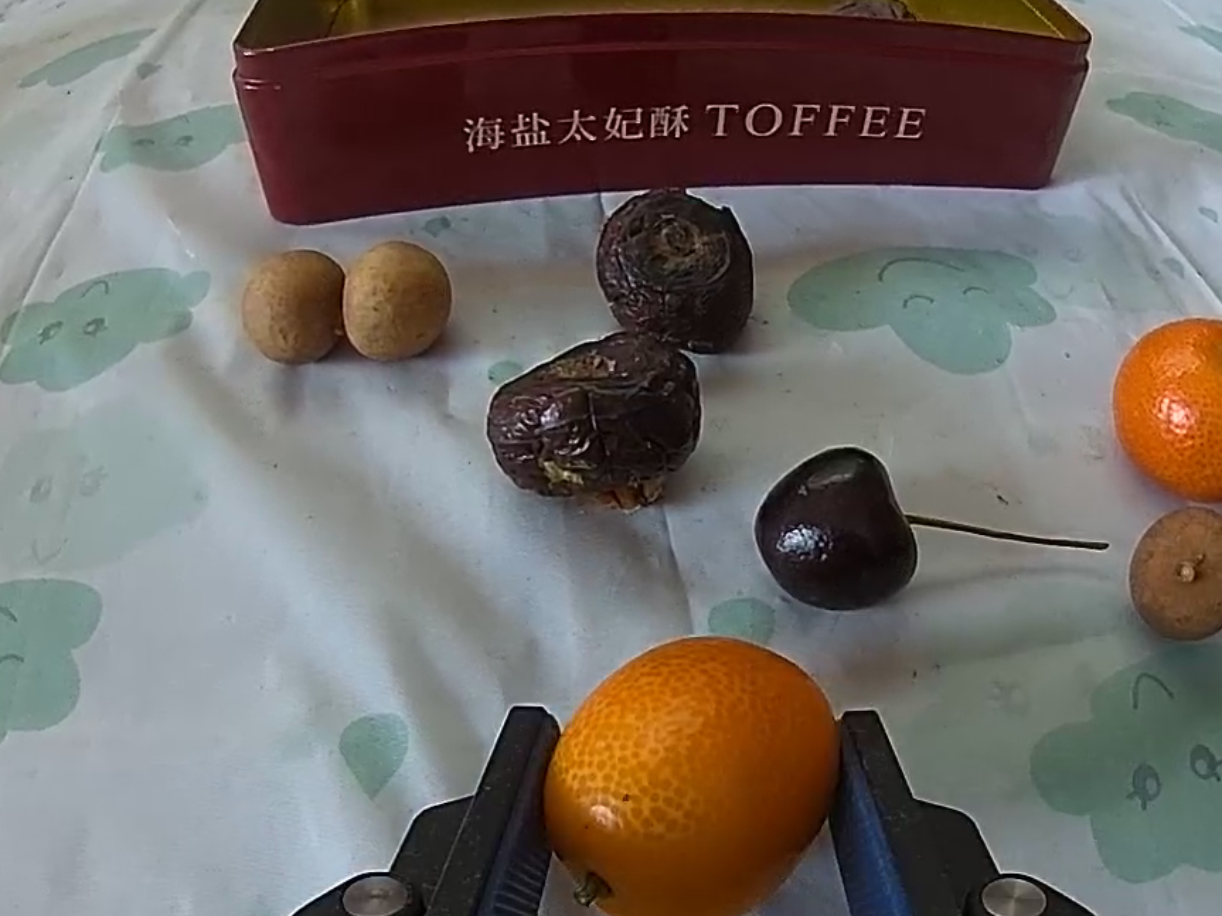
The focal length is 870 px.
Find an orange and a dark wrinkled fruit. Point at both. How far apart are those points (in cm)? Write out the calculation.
Orange: at (688, 783), depth ≈ 9.7 cm
Dark wrinkled fruit: at (673, 252), depth ≈ 17.5 cm
Offset across the image ≈ 8.4 cm
Depth offset = 17.5 − 9.7 = 7.8 cm
Distance = √(offset across the image² + depth offset²) = √(8.4² + 7.8²) = 11.5 cm
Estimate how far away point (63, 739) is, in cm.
12.2
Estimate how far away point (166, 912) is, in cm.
10.9
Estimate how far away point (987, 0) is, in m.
0.255
